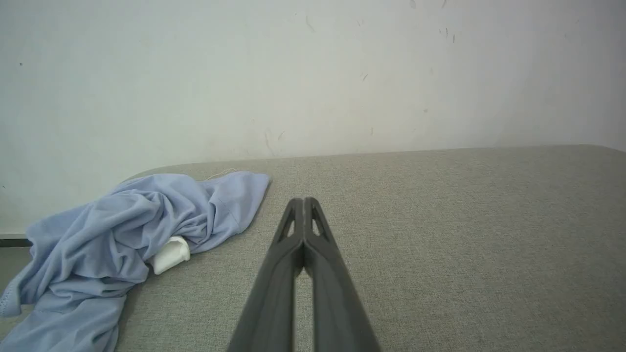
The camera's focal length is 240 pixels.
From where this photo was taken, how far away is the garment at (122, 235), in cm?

23.6 cm

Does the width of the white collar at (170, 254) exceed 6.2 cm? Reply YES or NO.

NO

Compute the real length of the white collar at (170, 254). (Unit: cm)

4.4 cm

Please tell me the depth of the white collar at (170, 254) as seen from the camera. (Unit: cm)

25.5 cm

